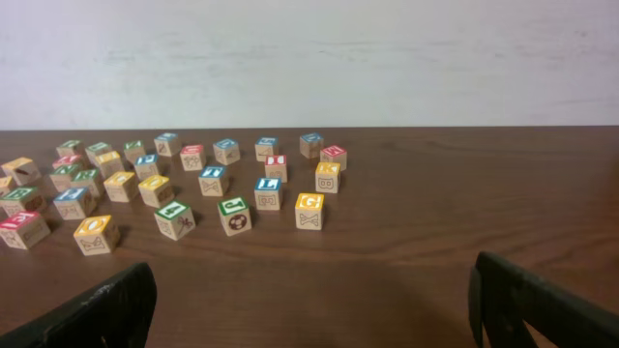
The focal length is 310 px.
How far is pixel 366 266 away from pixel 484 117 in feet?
1.435

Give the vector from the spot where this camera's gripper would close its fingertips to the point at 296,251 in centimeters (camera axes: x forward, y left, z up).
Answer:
(24.1, 1.1, -5.0)

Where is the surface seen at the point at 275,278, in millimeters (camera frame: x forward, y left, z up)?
(307, 31, -104)

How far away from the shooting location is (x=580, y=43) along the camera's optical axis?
515 millimetres

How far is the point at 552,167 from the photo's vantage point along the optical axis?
45.9 cm

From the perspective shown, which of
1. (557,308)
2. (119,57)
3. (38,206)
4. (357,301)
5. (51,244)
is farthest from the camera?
(119,57)

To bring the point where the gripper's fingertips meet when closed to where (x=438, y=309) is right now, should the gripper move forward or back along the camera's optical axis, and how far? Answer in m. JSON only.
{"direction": "forward", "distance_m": 0.174}

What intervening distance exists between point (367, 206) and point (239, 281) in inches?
7.12

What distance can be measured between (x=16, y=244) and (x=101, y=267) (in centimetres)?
11.6

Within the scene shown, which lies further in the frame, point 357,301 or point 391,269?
point 391,269

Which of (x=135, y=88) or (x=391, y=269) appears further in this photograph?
(x=135, y=88)

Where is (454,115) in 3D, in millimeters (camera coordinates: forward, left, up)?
(592, -279, 108)

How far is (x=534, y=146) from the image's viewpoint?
519 millimetres

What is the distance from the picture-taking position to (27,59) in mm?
597

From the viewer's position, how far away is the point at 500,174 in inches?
17.70

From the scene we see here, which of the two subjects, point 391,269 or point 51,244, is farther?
point 51,244

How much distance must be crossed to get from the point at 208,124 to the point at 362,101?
310 millimetres

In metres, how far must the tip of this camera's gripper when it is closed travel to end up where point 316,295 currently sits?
0.209

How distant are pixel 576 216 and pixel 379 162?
249 mm

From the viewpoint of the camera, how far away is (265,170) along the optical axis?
1.589 feet

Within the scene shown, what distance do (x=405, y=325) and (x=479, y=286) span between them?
19.6cm

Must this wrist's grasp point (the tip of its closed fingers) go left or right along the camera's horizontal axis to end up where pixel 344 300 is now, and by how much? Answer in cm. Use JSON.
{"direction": "right", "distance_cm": 3.5}

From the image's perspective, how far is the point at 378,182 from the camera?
1.461 feet

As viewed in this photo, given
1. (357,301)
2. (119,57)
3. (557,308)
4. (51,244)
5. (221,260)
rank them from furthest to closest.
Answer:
1. (119,57)
2. (51,244)
3. (221,260)
4. (357,301)
5. (557,308)

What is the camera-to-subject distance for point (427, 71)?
0.555 meters

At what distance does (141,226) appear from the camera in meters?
0.383

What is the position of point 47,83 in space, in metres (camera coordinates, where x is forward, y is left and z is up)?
(0.618, 0.514, 0.177)
